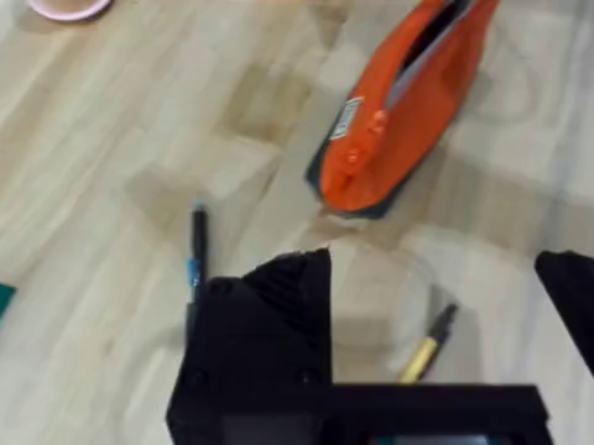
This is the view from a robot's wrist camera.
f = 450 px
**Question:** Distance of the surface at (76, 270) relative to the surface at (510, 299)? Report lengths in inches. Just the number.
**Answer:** 13.7

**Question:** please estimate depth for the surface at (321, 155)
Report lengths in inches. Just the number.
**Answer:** 15.3

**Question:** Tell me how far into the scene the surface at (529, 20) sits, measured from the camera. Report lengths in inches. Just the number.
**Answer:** 17.6

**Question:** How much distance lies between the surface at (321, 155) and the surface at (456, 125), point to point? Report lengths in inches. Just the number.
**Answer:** 5.2

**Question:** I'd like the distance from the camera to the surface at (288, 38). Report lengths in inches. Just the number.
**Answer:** 17.2

